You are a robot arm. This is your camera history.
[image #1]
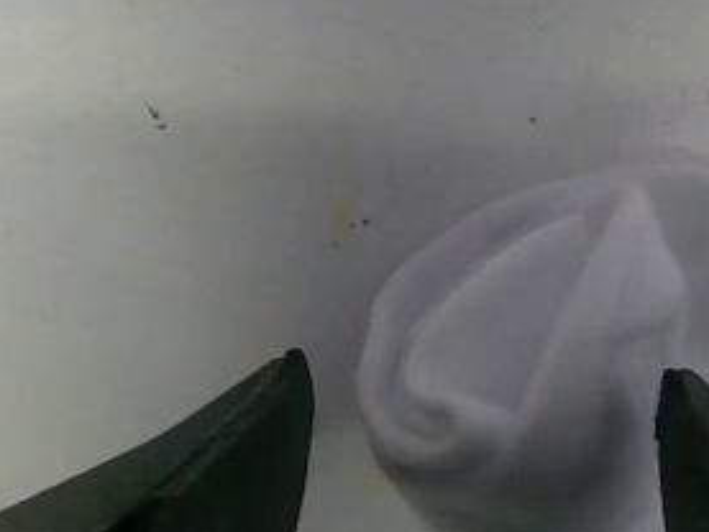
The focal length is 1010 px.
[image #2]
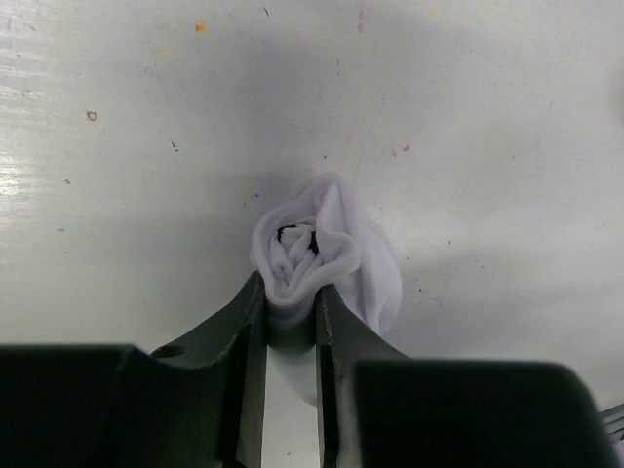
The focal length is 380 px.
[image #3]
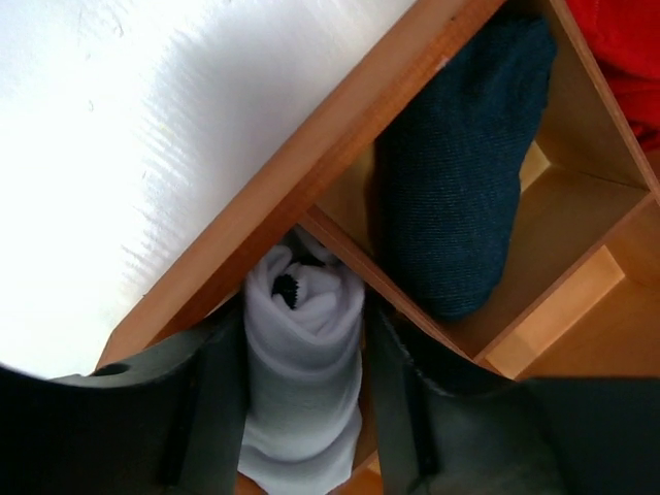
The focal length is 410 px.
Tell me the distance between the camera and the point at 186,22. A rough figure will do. 5 in
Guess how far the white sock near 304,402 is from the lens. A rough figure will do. 5 in
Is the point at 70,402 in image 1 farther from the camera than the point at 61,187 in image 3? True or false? true
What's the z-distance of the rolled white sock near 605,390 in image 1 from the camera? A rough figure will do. 6 in
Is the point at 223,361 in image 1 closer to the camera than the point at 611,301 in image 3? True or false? true
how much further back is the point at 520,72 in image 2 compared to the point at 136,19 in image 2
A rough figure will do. 3 in
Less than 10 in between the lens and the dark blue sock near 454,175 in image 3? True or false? true
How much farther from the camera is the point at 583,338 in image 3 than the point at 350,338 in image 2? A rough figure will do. 5 in
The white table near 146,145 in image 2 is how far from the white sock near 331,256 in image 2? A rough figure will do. 3 in
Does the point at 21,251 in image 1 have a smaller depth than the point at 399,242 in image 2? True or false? true
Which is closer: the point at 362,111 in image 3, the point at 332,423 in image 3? the point at 362,111 in image 3
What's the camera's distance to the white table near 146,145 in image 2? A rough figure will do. 5 in
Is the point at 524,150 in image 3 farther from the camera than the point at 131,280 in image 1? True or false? false
